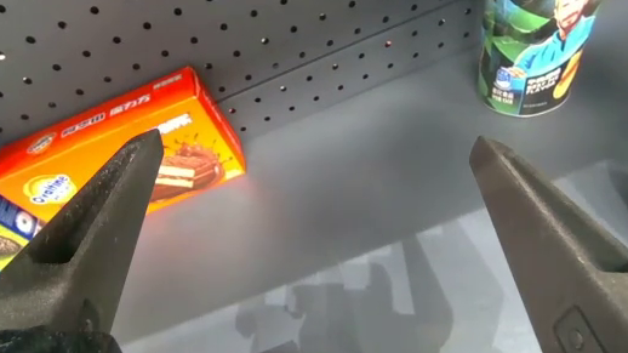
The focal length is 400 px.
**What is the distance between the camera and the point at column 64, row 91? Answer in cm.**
29.5cm, roughly.

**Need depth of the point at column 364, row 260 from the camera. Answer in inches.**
Looks like 11.5in.

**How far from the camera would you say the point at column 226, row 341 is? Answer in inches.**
The camera is 10.8in from the point at column 226, row 341.

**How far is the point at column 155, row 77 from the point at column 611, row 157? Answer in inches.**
Estimated: 13.6in.

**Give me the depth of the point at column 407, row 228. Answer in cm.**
Roughly 30.0cm from the viewpoint.

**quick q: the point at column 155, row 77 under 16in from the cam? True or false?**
True.

